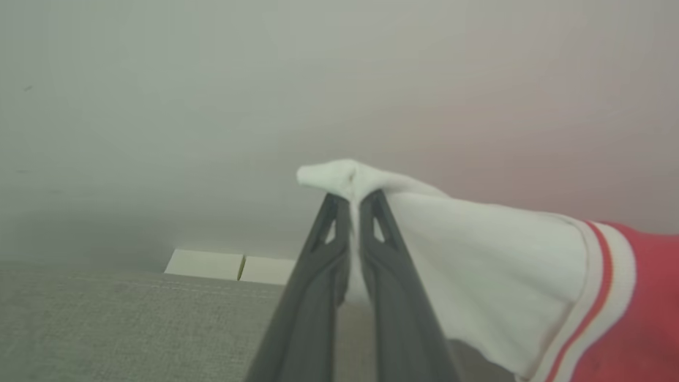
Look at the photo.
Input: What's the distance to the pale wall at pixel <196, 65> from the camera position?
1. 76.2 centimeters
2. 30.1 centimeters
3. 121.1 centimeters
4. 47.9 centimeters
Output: 2. 30.1 centimeters
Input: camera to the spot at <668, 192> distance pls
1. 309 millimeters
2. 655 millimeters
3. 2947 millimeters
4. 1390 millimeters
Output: 1. 309 millimeters
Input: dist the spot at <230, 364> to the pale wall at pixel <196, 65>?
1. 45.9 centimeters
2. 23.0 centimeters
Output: 2. 23.0 centimeters
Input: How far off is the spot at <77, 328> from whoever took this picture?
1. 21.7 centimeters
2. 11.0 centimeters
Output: 1. 21.7 centimeters
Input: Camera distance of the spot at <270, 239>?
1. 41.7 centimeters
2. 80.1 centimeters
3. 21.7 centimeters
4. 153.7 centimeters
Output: 1. 41.7 centimeters
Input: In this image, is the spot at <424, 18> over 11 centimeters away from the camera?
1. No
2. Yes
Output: 2. Yes
